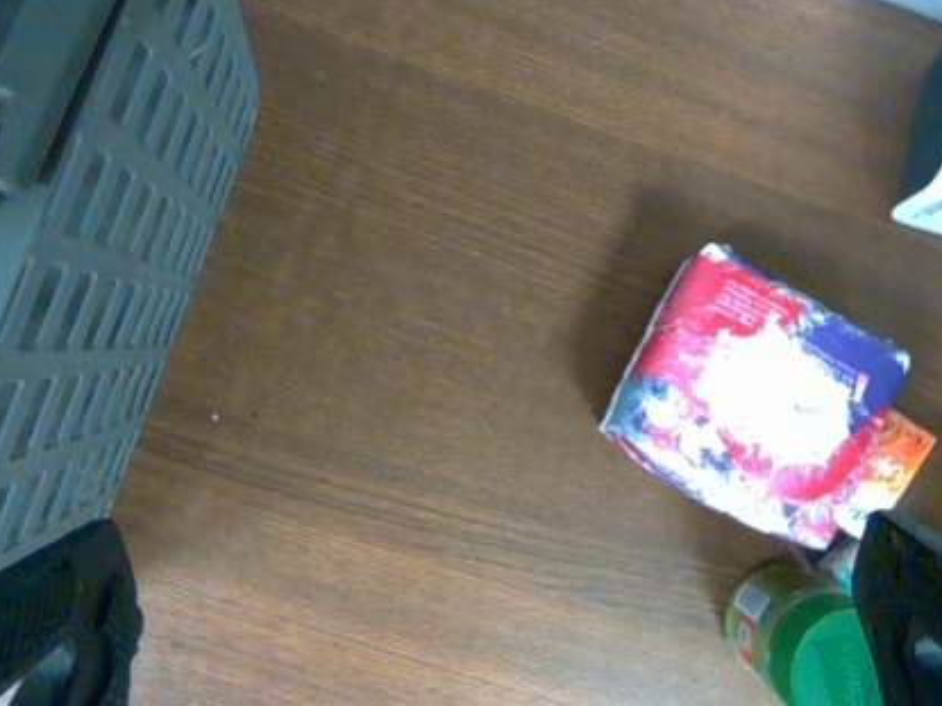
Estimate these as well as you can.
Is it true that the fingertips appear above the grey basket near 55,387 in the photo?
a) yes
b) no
b

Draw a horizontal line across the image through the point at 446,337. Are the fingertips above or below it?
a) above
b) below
b

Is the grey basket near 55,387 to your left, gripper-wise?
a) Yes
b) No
a

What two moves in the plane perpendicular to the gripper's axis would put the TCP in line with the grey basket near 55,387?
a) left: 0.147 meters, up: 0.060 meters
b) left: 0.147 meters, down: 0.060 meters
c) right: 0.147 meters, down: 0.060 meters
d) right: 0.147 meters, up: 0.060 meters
b

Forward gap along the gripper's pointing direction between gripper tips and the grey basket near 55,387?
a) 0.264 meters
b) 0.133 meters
b

